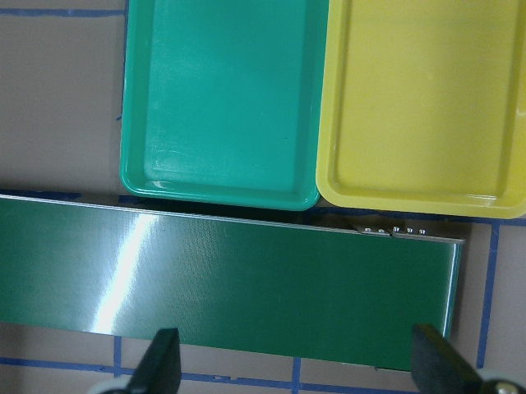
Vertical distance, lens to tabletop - 49.1 centimetres
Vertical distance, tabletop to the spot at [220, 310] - 7.2 centimetres
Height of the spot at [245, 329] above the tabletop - 7.2 centimetres
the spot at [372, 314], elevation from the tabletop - 7.2 centimetres
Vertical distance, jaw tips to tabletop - 33.6 centimetres
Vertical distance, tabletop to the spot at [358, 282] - 7.2 centimetres
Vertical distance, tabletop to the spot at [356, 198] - 3.0 centimetres
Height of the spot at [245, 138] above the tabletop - 0.0 centimetres
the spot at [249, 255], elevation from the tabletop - 7.1 centimetres
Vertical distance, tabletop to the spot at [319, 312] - 7.2 centimetres
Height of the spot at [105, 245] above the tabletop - 7.1 centimetres
